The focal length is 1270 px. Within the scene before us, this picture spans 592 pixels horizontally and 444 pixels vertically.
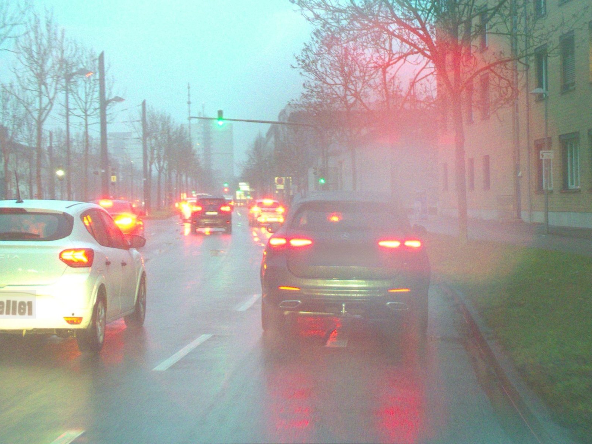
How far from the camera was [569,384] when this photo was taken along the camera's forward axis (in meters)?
9.50

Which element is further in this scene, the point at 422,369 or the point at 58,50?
the point at 58,50

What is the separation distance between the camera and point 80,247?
1150cm

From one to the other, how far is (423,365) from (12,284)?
4.33m

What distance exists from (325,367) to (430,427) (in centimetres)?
123

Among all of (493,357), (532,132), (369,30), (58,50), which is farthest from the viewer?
(532,132)

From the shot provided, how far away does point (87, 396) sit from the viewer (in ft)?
37.1

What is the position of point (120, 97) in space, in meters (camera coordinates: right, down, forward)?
(-7.86, -5.51, 56.72)

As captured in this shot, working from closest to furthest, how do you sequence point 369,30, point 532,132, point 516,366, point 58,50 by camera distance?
1. point 516,366
2. point 369,30
3. point 58,50
4. point 532,132

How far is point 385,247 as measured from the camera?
13137 mm

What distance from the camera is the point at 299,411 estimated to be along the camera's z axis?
1302cm

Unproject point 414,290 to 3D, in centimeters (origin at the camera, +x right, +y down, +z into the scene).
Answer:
(122, 70, 1301)

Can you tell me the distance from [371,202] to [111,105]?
44.8m

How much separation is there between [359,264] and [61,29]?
3181 cm

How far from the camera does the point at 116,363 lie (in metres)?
11.4

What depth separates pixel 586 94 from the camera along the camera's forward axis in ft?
144

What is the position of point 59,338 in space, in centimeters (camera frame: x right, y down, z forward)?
(-210, 103, 1125)

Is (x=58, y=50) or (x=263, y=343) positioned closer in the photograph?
(x=263, y=343)

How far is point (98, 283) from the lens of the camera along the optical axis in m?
11.5

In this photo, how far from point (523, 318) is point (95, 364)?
5250 millimetres

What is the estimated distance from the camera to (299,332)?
1314 centimetres

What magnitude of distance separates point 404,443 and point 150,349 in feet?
10.1

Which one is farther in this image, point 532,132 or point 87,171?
point 532,132
